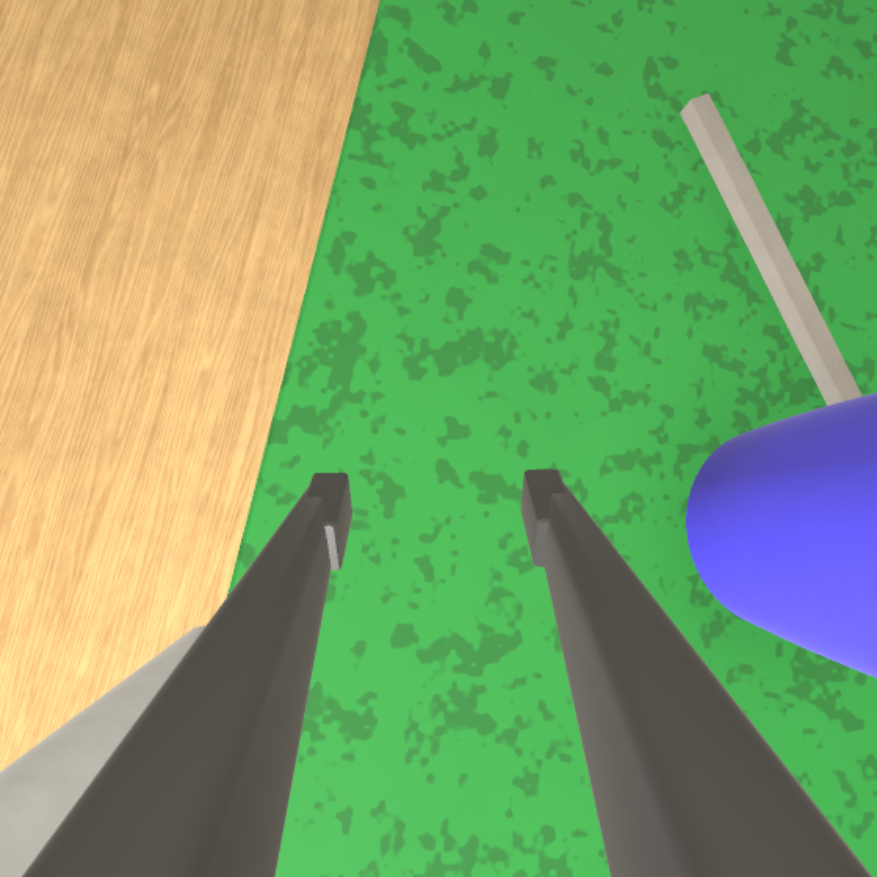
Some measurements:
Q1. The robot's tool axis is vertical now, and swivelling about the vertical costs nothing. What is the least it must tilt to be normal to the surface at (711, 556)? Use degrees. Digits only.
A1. 84

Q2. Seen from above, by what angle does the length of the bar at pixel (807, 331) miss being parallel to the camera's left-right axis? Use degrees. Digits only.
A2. 65

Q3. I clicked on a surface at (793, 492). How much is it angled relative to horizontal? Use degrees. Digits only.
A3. 88

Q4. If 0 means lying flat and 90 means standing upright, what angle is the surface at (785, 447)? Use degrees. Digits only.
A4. 87

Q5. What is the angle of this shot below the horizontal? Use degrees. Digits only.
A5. 79

